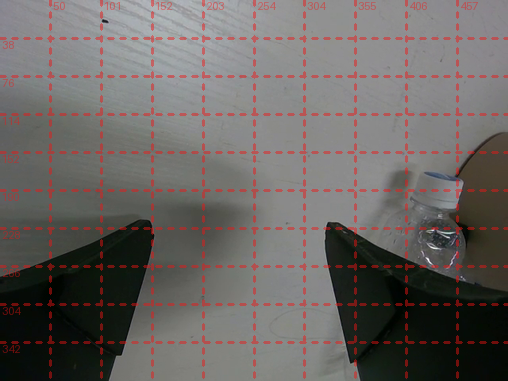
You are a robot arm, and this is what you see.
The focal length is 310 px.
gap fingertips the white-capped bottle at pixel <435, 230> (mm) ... 171
